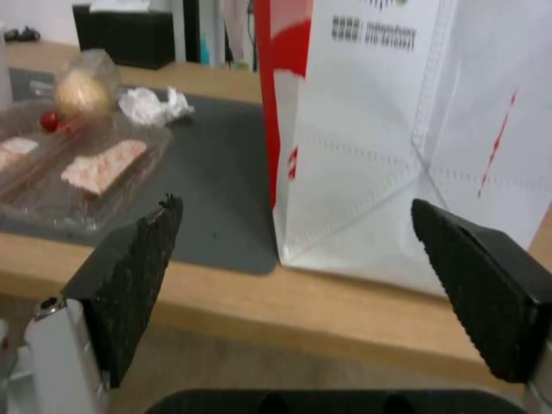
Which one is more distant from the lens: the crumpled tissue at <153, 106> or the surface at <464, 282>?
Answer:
The crumpled tissue at <153, 106>.
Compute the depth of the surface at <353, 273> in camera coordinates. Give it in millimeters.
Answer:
250 mm.
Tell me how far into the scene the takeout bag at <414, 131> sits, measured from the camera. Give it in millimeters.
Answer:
204 mm.
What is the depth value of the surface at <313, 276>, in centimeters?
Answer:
26.2 cm.
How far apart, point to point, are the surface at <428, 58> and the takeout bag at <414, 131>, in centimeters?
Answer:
3.8 cm.
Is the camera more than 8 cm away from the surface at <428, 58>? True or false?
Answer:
True.
